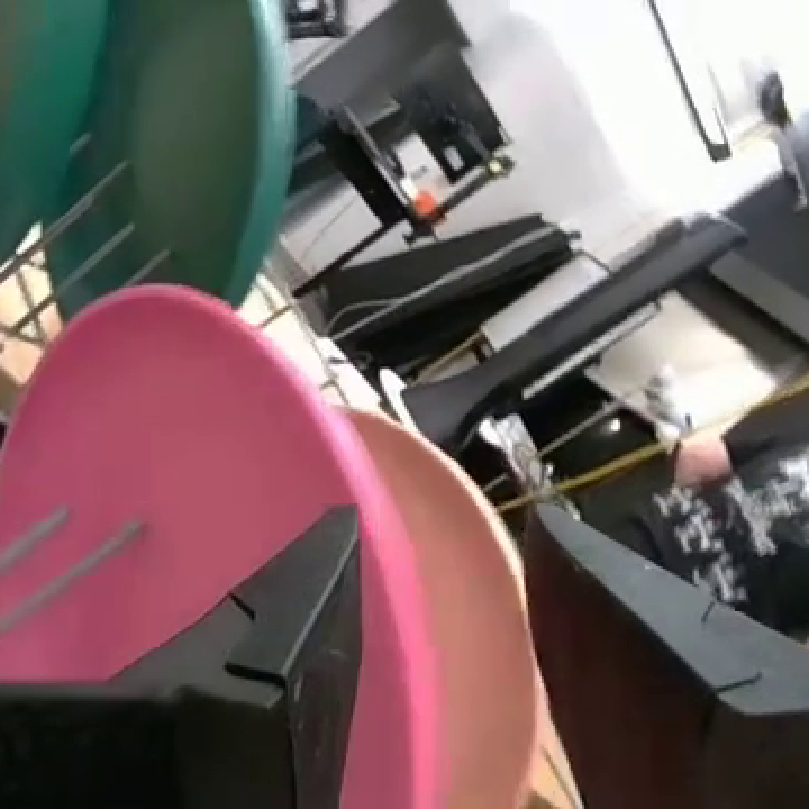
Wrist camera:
the green plate near 225,46 ahead of fingertips along the approach axis: 10 inches
Camera frame vertical offset sign from the tool axis for the green plate near 225,46: up
the green plate near 225,46 horizontal side vs hand: left
